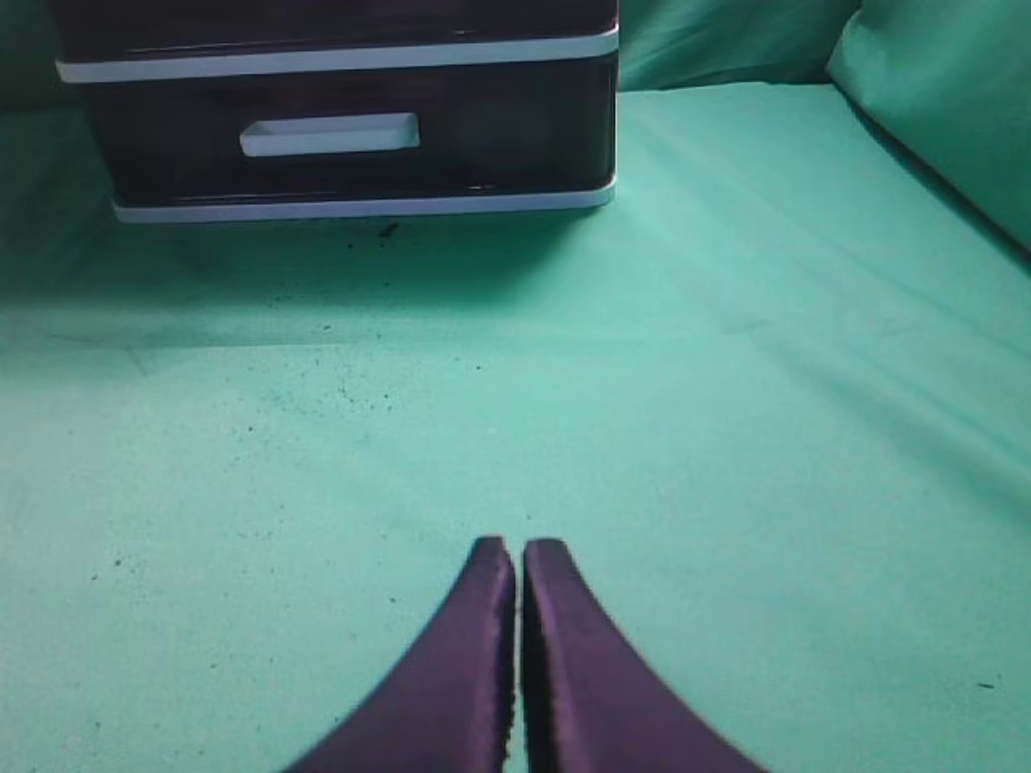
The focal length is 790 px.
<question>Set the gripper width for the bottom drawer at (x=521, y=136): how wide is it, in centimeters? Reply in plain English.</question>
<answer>The real width of the bottom drawer at (x=521, y=136) is roughly 8.5 centimeters.</answer>
